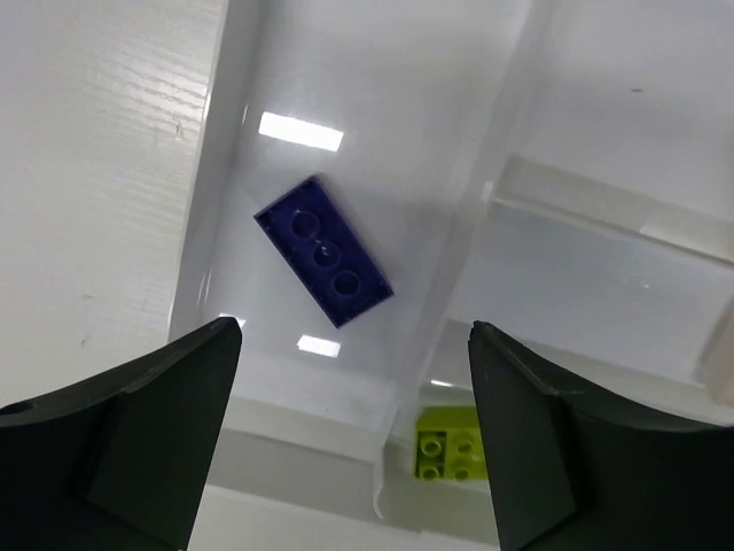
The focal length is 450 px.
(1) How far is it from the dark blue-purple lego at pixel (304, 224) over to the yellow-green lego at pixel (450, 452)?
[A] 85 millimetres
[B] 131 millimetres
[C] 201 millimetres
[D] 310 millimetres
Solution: [B]
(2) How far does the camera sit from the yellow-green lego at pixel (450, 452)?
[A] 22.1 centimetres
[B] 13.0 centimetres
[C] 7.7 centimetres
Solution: [A]
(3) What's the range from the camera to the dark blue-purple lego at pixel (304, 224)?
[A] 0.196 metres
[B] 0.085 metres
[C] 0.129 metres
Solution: [A]
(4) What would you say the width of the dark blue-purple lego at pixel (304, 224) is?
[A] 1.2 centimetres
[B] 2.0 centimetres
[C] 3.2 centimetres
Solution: [C]
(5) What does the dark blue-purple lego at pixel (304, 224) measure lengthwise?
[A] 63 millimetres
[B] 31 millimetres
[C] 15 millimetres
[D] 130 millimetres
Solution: [A]
